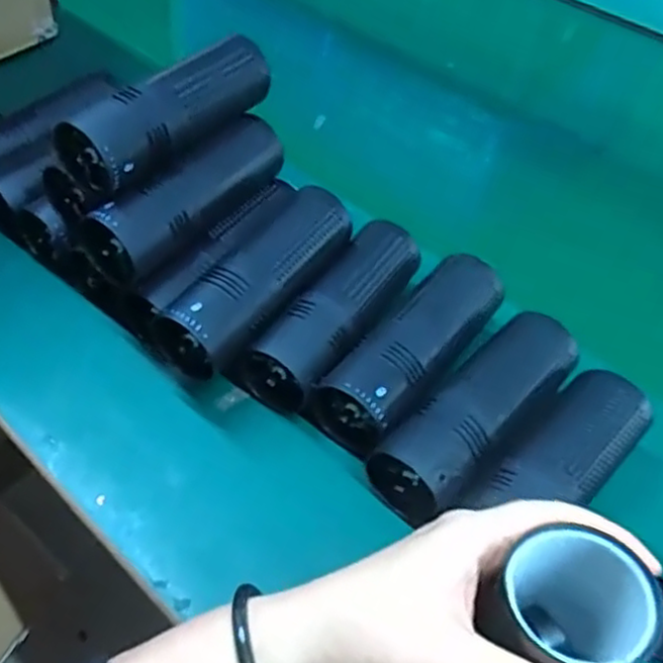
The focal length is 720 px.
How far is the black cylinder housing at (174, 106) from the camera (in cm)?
50.6
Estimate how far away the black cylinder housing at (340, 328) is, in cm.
51.0
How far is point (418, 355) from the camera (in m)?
0.472
